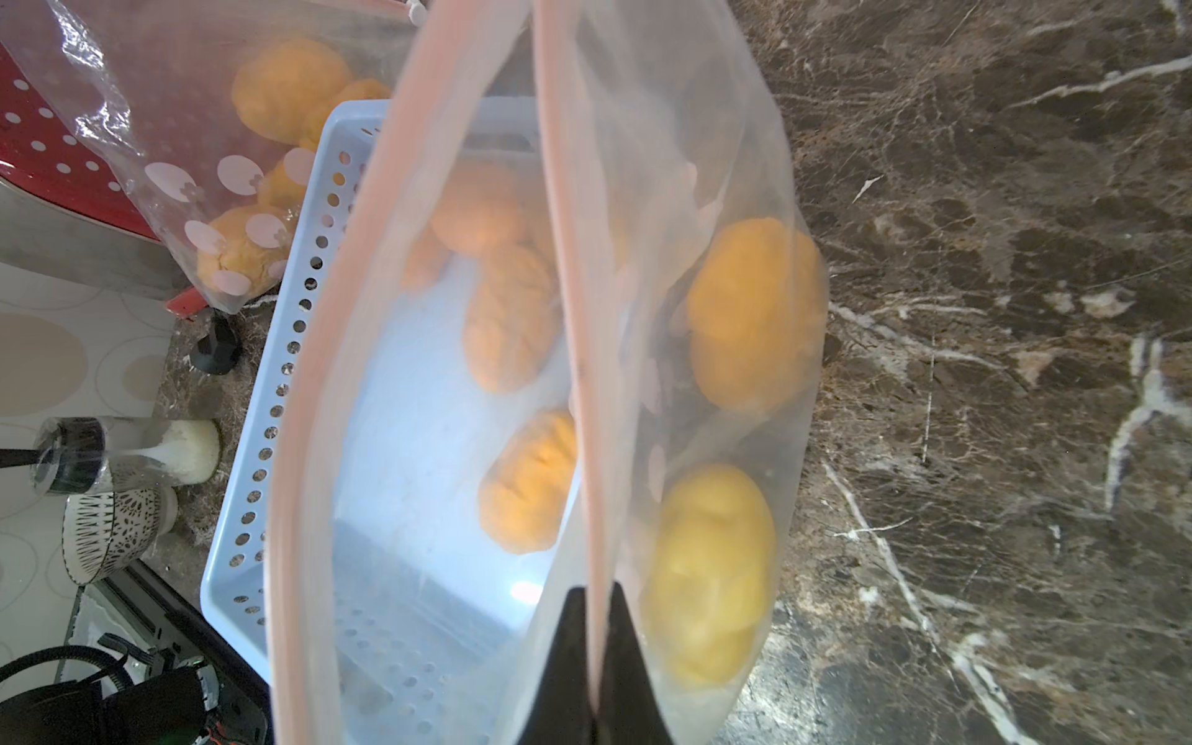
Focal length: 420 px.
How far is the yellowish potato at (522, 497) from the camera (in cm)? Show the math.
Actual size ≈ 7.9 cm
Endpoints: (509, 551), (543, 412)
Size in the image = √((543 − 509)² + (551 − 412)²) = 143 px
Distance from the camera = focal length × actual size / size in the image = 420 × 7.9 / 143 = 23.2 cm
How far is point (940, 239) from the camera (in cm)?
21.1
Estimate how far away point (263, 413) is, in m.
0.28
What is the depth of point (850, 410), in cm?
21.8
